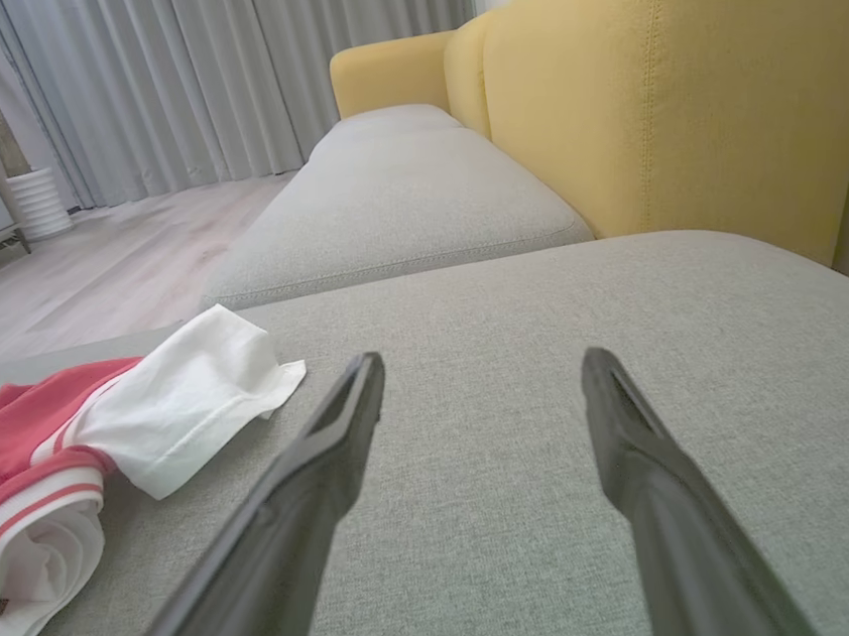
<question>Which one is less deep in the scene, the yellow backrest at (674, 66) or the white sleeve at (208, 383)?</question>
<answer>The white sleeve</answer>
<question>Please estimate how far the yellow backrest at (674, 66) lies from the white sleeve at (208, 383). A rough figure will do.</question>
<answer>Around 55 centimeters</answer>
